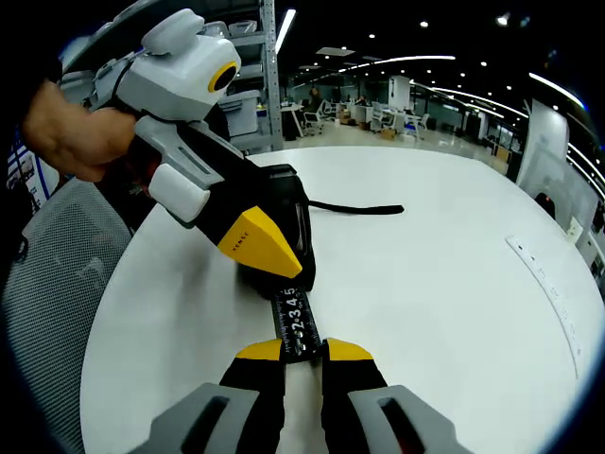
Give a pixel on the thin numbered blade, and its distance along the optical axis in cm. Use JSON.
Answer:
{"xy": [295, 317], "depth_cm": 12.2}

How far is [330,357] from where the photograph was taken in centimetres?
8.2

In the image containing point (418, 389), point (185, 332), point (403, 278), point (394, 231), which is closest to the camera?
point (418, 389)

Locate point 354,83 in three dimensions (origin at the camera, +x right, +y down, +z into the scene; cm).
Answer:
(139.7, -458.6, 430.9)

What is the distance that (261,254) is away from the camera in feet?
0.364

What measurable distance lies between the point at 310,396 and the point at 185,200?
0.133 m

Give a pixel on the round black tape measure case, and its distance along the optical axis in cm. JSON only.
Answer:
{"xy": [285, 211], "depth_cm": 12.6}

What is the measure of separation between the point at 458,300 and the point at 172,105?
26.2 centimetres

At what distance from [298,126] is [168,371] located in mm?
4002

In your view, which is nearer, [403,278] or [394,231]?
[403,278]

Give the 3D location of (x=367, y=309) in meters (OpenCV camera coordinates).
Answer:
(0.048, 0.053, 0.146)

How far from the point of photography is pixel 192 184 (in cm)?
8.3

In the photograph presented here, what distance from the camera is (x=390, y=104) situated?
13.444 ft

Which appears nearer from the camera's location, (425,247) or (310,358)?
(310,358)

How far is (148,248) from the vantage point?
0.699ft

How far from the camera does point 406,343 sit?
0.393ft

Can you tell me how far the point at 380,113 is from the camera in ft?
12.042

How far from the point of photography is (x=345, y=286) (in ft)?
0.539

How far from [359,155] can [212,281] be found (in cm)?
43.4
